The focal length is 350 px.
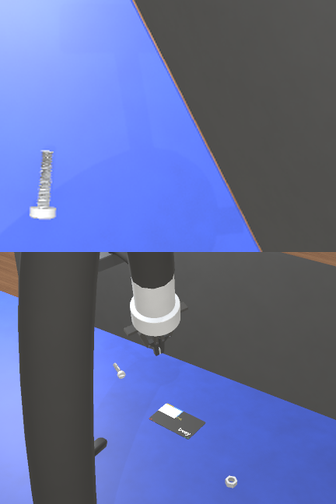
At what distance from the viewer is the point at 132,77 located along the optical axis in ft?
0.764

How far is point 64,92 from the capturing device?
21.8 cm

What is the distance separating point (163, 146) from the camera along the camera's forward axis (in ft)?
0.767

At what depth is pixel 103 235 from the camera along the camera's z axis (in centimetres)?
21.4

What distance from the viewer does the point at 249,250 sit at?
24.4 cm
